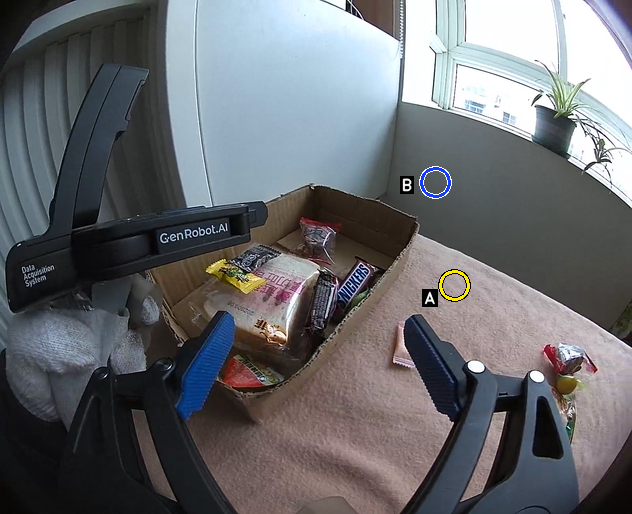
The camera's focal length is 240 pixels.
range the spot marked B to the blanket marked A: 20.2 inches
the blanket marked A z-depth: 10.4 inches
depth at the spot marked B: 26.2 inches
